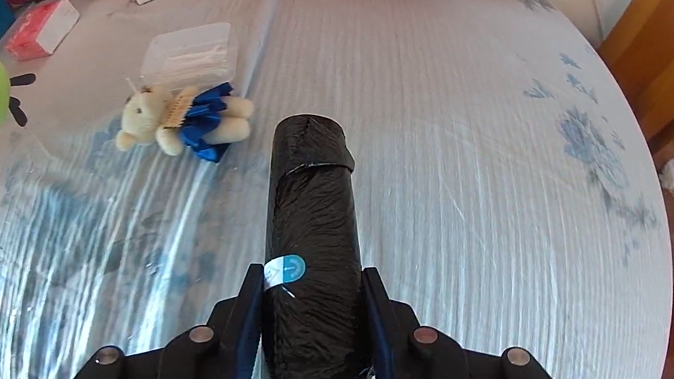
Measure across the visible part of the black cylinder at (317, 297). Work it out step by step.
True size ~ 3.3 cm
Edges: (264, 302), (361, 294)
Apparent size = sqrt((361 - 264)**2 + (302 - 294)**2) = 97 px
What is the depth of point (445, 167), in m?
0.228
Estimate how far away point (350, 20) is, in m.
0.293
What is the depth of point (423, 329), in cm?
8.2
